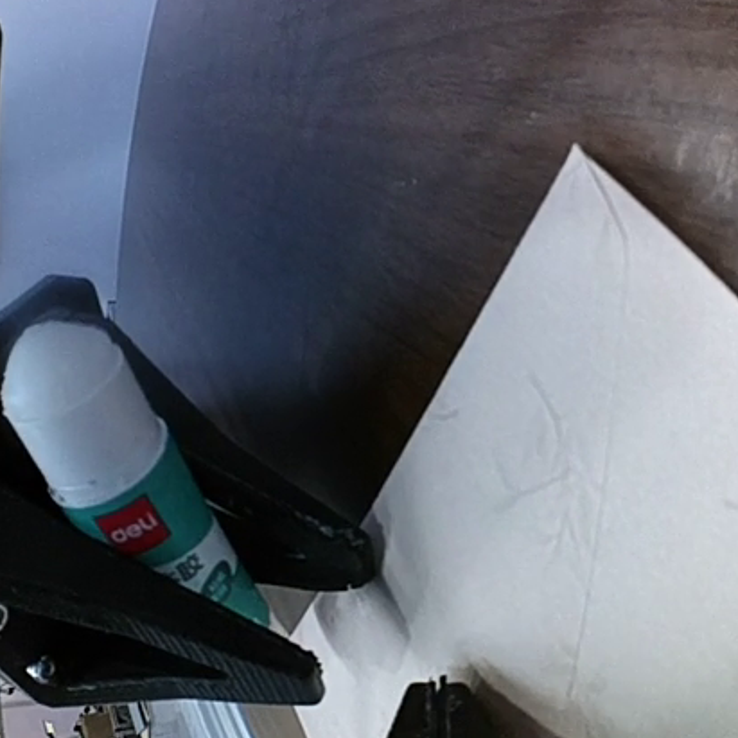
Is a right pan the correct fix for the pale beige envelope being off-centre? Answer in JSON.
Answer: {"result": "yes"}
Which way should I slide the picture under the crop box to centre the pale beige envelope, left or right? Answer in JSON.
Answer: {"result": "left"}
